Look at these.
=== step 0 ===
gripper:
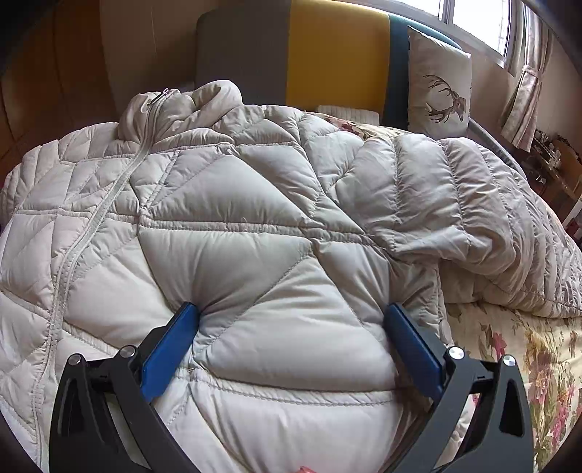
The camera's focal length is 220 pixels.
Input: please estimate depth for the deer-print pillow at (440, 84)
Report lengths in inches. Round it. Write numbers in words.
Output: Twenty inches.
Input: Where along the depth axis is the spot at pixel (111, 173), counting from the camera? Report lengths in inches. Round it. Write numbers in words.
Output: Six inches.
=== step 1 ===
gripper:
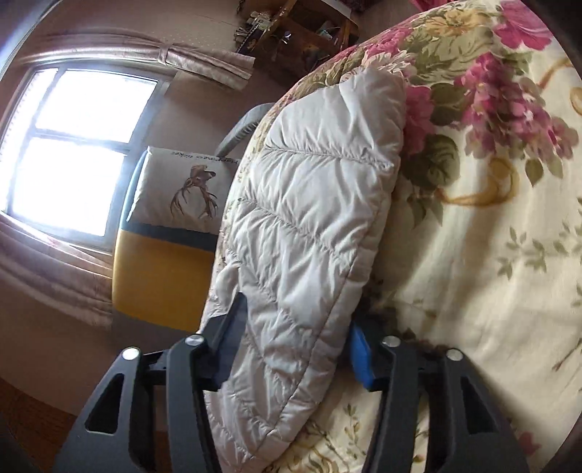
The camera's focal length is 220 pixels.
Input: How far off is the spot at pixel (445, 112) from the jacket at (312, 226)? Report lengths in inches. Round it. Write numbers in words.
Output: Four inches.
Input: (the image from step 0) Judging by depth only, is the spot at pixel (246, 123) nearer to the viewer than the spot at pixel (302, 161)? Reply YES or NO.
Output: NO.
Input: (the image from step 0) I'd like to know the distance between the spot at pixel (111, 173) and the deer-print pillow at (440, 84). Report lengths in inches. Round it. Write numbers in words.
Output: Thirty-seven inches.
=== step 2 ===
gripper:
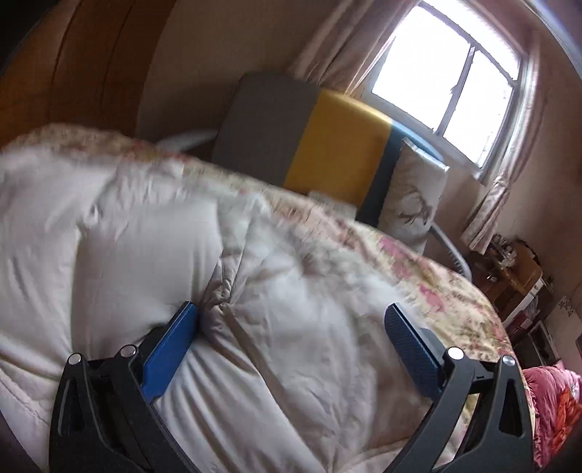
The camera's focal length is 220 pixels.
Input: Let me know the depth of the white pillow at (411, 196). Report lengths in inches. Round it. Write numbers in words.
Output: Thirty-five inches.
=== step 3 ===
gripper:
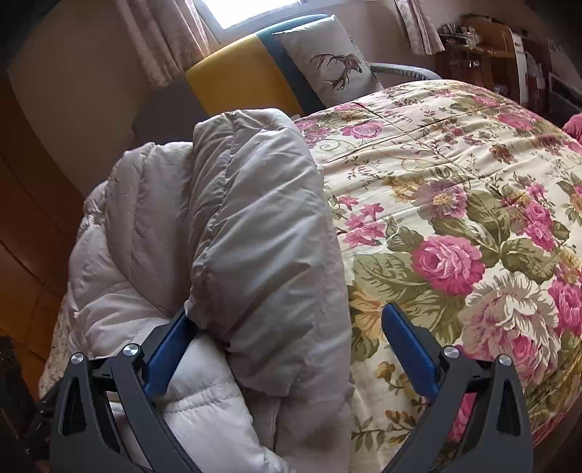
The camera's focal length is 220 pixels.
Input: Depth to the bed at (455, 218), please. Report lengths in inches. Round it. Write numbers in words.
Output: Six inches.
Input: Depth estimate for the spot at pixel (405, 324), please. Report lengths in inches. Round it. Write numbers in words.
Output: Three inches.
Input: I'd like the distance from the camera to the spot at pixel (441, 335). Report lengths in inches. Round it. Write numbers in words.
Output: Four inches.
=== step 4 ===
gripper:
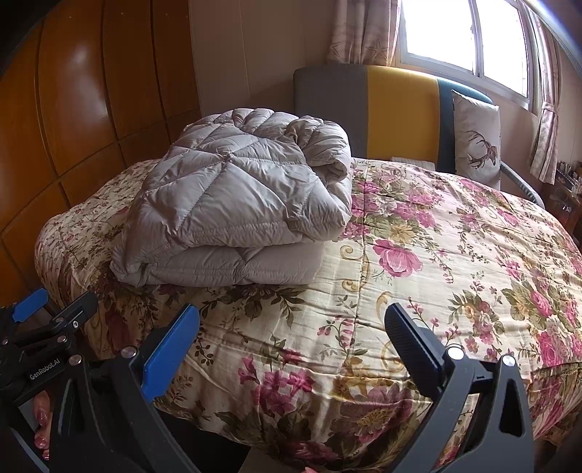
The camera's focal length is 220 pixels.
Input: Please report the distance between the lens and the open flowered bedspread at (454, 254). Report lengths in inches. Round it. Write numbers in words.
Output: Ten inches.
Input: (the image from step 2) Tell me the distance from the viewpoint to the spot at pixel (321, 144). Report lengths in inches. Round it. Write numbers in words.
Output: Thirty-seven inches.
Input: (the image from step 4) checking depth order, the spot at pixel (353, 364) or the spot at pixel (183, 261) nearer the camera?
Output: The spot at pixel (353, 364).
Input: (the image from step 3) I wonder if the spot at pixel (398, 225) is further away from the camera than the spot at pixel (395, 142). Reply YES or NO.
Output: NO.
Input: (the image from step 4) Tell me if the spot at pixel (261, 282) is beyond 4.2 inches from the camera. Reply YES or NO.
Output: YES.
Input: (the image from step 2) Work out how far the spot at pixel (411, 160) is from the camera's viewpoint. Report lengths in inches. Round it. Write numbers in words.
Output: Thirty-four inches.
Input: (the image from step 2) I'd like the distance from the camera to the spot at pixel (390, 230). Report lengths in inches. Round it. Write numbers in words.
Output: Thirty-seven inches.
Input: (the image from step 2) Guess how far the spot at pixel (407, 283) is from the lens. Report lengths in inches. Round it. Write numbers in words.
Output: Fourteen inches.
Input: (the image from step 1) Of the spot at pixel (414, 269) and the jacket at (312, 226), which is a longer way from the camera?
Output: The jacket at (312, 226).
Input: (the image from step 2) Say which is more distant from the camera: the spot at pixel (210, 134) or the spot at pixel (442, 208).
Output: The spot at pixel (442, 208).
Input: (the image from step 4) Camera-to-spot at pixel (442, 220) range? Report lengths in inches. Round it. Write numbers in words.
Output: Thirteen inches.
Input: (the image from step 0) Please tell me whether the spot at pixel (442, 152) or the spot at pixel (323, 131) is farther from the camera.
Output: The spot at pixel (323, 131).
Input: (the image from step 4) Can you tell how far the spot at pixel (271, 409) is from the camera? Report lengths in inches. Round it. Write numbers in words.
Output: Five inches.
